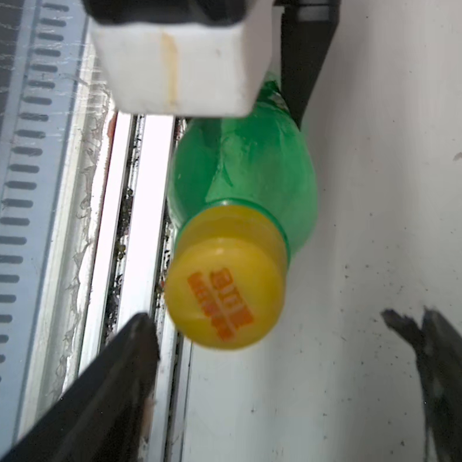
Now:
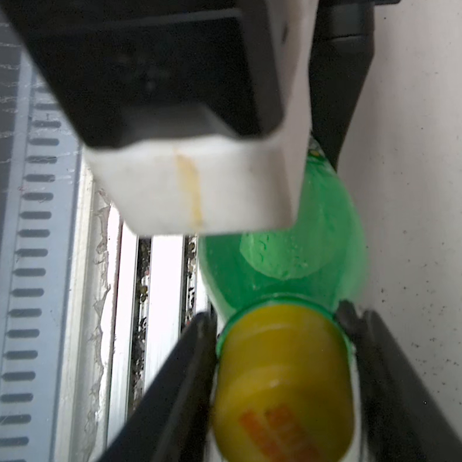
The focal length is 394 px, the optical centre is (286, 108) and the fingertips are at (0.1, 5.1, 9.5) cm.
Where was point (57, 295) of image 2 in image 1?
[39, 245]
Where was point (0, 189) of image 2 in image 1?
out of view
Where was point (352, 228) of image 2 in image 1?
[307, 166]
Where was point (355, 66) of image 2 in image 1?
[320, 36]
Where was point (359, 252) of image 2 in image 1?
[311, 191]
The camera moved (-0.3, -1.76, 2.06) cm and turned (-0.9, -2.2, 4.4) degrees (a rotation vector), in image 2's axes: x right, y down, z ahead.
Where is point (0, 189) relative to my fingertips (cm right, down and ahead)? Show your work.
Same point in image 1: out of view, so can't triangulate
Estimated depth ≈ 25.0 cm
Right of the camera ≈ -18.2 cm
Down from the camera ≈ 4.8 cm
From the fingertips = (right, down, depth) − fingertips = (-18.2, 4.8, 25.0) − (0.1, 5.1, 9.5) = (-18.3, -0.3, 15.5) cm
Is that point where the fingertips would close? no
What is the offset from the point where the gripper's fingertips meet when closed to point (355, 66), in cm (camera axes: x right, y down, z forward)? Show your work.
Same point in image 1: (320, 36)
Lens distortion: small
With the camera's turn undone = (320, 36) rotated by (0.9, 2.2, -4.4) degrees = (329, 26)
Parallax in y = 26 − 66 = -40 px
Pixels from centre = 26 − 108 = -82 px
Depth = (focal length × move down − pixels from centre × move ahead) / parallax = (394 × (-1.76) − (-82) × 2.06) / (-40) = (-693.44 − (-168.92)) / (-40) = -524.52 / (-40) = 13.1 cm
Right of the camera = (x − centre x) × depth / focal length = (355 − 286) × 13.1 / 394 = 2.3 cm
Down from the camera = (y − centre y) × depth / focal length = (66 − 108) × 13.1 / 394 = -1.4 cm
From the fingertips = (right, down, depth) − fingertips = (2.3, -1.4, 13.1) − (0.1, 5.1, 9.5) = (2.2, -6.5, 3.6) cm
Is that point where the fingertips would close? no
